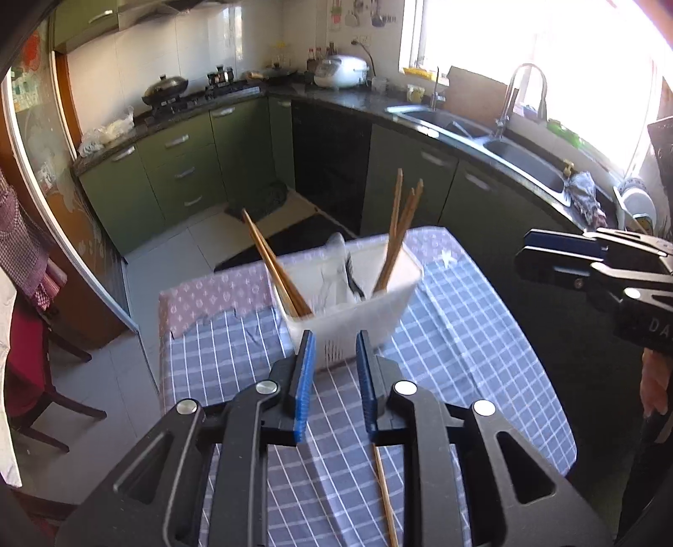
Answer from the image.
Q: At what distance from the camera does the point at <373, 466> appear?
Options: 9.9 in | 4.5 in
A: 9.9 in
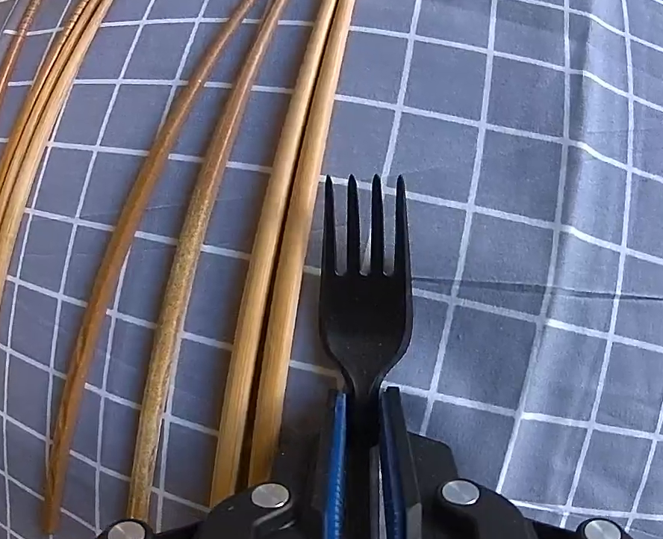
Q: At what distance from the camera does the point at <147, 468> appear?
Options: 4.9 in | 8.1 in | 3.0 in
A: 4.9 in
